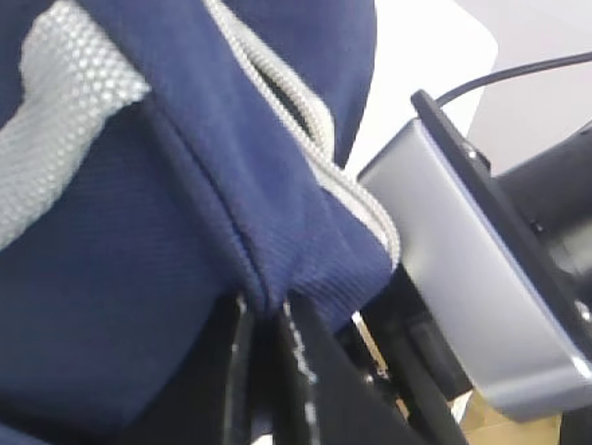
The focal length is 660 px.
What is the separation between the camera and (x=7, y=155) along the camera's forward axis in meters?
0.10

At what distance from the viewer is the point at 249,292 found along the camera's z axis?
0.11 meters

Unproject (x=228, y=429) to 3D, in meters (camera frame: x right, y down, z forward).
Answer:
(-0.008, 0.024, 0.079)

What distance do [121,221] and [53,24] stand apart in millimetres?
32

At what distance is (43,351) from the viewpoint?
0.12 metres

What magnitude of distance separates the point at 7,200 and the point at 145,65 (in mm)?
33

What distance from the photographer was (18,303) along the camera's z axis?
11.8cm

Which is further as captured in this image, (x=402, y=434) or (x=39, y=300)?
(x=39, y=300)

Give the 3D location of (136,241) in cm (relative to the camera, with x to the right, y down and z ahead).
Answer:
(-2.6, 0.3, 10.7)

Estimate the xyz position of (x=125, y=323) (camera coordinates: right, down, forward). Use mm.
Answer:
(-30, 18, 117)

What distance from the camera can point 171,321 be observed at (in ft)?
0.38

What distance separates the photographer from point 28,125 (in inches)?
3.85

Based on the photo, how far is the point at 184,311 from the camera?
11.3cm

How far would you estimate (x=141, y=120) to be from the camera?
0.09 metres

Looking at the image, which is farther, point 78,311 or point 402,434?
point 78,311

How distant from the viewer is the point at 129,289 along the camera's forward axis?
4.45 inches

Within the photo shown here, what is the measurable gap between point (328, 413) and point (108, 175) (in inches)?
1.91

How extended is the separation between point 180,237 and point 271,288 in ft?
0.06

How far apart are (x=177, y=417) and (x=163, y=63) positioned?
0.05m

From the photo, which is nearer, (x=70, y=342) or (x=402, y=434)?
(x=402, y=434)
